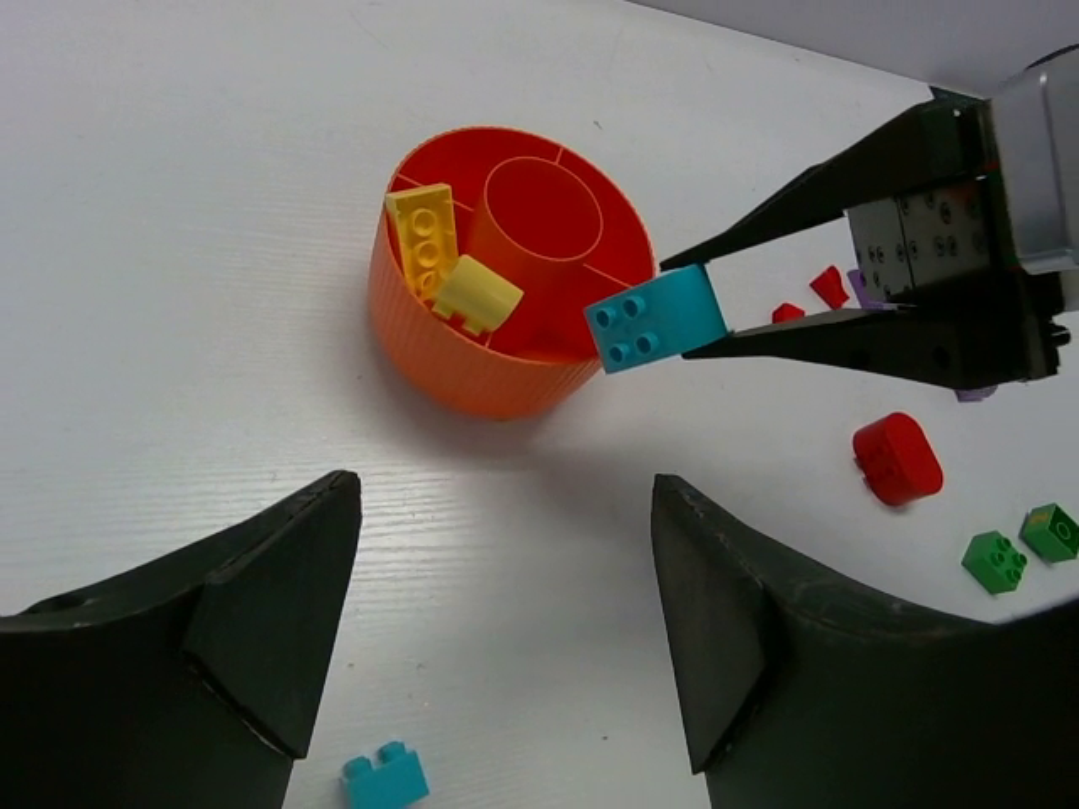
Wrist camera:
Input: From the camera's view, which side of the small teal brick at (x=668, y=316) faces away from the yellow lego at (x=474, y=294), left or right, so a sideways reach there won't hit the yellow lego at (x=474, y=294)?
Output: right
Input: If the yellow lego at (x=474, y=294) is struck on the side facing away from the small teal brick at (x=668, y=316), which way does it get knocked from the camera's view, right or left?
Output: right
